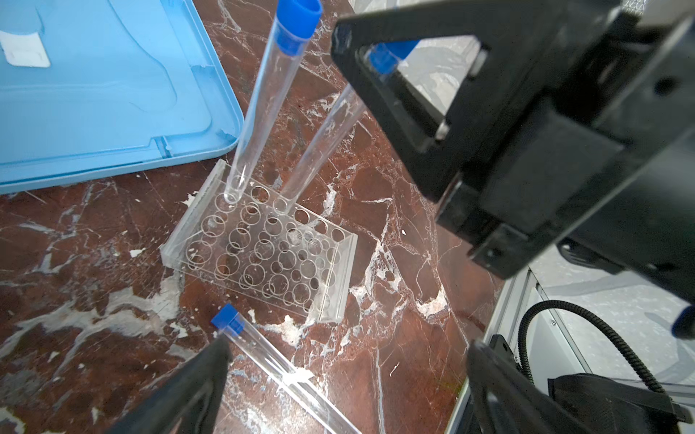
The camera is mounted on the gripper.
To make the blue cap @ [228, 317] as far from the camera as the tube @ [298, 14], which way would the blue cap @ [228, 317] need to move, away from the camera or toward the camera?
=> toward the camera
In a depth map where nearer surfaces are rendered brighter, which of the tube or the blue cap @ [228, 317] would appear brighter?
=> the tube
